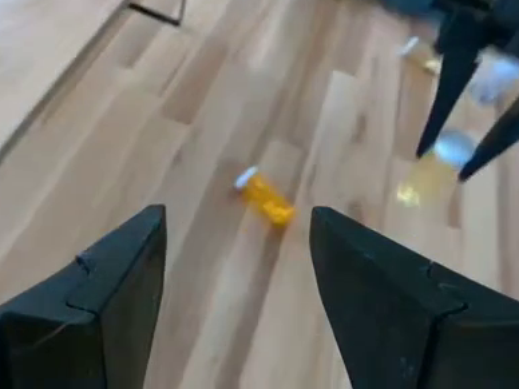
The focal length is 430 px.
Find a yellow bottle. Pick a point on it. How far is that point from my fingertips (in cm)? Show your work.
Where the fingertips would meet: pixel (247, 228), depth ≈ 11.0 cm
Yellow bottle: pixel (260, 193), depth ≈ 42.9 cm
Forward = object depth − fingertip depth = 42.9 − 11.0 = 31.9 cm
Right of the fingertips ≈ 4.2 cm
Down from the fingertips ≈ 2.1 cm
Distance = √(forward² + right² + down²) = √(31.9² + 4.2² + 2.1²) = 32.2 cm
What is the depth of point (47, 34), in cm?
31.3
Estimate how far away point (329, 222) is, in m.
0.094
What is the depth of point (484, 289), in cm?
6.6
